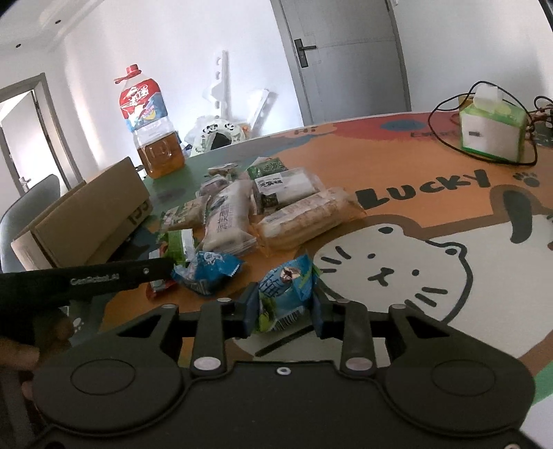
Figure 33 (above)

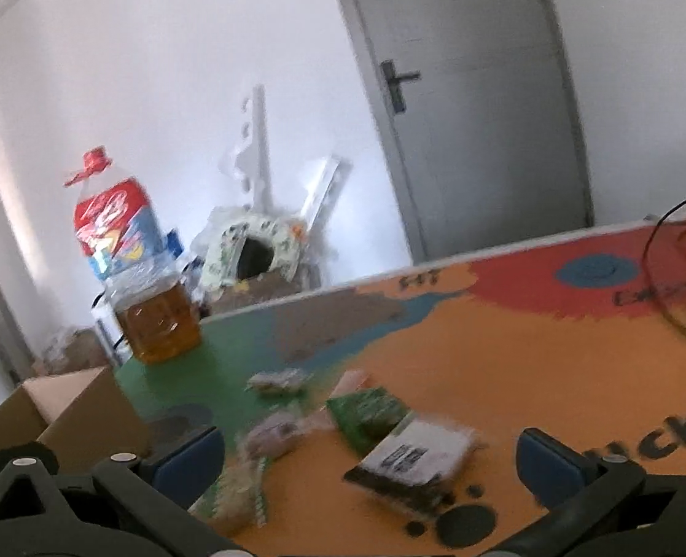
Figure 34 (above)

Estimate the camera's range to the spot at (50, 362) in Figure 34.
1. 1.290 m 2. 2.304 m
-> 2.
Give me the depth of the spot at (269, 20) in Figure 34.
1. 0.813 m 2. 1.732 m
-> 2.
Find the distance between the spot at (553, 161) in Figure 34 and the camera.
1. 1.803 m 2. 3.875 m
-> 1.
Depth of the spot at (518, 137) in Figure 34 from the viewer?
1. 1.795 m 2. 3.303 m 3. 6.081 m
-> 1.
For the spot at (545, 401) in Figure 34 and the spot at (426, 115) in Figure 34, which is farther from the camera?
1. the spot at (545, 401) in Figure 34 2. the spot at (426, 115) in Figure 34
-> 2.
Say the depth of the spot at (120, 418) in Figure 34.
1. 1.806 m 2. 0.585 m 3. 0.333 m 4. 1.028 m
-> 3.
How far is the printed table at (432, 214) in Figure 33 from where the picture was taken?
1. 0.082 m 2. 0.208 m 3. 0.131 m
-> 2.
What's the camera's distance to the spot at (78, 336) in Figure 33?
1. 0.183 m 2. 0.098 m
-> 1.
